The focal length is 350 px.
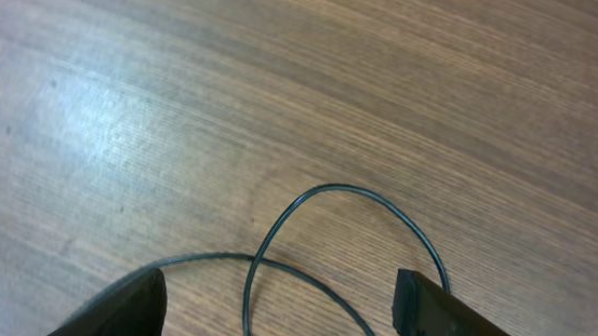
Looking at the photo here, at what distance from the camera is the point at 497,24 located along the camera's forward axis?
0.788 ft

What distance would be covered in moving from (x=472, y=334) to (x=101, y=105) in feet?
0.742

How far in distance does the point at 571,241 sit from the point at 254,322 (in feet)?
0.619

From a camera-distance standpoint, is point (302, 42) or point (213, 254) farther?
point (302, 42)

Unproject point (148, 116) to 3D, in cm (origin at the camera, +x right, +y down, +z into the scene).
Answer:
(-9.4, -3.2, 21.3)

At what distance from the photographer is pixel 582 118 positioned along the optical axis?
8.99 inches

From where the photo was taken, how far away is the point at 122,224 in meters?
0.198

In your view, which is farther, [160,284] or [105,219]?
[105,219]

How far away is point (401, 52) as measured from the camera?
23.2 centimetres

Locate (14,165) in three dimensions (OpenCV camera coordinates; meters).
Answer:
(-0.171, -0.001, 0.202)

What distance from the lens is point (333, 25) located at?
9.21 inches

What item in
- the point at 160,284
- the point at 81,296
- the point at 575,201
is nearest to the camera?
the point at 160,284

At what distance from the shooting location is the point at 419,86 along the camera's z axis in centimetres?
22.7

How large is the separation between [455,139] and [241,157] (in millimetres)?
133

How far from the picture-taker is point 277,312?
19.3cm

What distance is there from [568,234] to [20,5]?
0.378m

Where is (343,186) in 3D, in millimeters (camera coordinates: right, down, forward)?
(26, 11, 209)

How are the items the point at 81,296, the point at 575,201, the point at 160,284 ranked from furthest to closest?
the point at 575,201 > the point at 81,296 > the point at 160,284

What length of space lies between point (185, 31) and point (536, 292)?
265 mm

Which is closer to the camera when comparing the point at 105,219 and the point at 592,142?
the point at 105,219

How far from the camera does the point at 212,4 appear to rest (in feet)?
0.763

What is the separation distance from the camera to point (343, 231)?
0.671ft

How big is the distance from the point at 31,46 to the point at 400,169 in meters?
0.250
